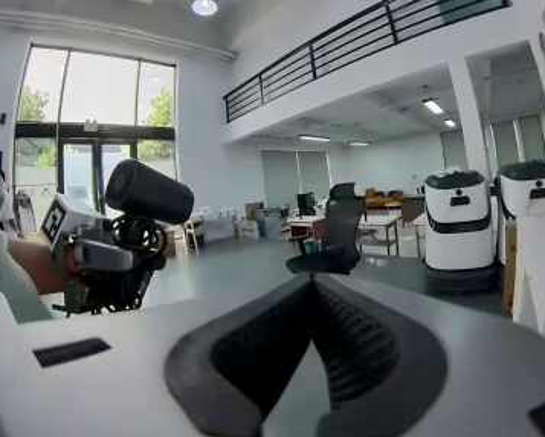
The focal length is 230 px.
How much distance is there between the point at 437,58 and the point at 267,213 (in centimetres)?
530.9

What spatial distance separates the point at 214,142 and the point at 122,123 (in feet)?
7.42

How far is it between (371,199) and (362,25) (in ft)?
18.81

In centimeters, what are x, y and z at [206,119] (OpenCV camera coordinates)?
(-175.8, -245.3, 552.6)

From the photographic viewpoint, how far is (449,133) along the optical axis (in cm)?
531.7

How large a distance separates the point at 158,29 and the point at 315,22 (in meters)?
3.83

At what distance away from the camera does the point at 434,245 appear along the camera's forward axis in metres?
1.80

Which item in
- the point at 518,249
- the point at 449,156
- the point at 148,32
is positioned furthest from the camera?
the point at 449,156

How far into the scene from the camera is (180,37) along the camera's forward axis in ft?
14.63

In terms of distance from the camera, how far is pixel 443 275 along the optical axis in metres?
1.73

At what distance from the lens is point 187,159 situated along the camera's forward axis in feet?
17.70

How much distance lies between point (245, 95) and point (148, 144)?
258.6cm

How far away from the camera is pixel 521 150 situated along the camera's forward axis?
4233 millimetres

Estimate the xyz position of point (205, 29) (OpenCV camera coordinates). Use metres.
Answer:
(-1.991, -4.809, 4.759)

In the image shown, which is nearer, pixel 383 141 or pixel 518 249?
pixel 518 249

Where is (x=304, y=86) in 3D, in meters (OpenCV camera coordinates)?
(0.517, -2.285, 3.531)

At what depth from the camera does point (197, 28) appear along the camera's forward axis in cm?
462.6

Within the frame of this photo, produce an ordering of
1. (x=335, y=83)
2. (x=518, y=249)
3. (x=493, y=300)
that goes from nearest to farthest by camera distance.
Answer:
(x=518, y=249)
(x=493, y=300)
(x=335, y=83)

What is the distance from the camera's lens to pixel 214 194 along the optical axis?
5916 millimetres

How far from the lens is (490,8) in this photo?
3.821 feet

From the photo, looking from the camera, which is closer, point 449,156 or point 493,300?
point 493,300

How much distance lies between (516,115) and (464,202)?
634.5 cm

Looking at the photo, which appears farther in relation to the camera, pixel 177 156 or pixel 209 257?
pixel 177 156
